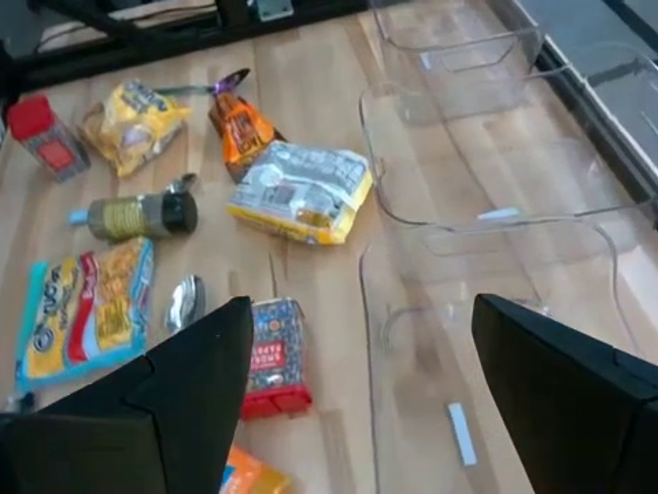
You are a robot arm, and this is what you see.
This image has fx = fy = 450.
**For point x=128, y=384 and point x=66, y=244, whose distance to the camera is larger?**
point x=66, y=244

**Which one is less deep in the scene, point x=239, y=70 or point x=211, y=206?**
point x=211, y=206

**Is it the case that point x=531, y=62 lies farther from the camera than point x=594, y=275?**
yes

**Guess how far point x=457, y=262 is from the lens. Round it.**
about 42 centimetres

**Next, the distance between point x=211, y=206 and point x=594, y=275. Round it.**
about 39 centimetres

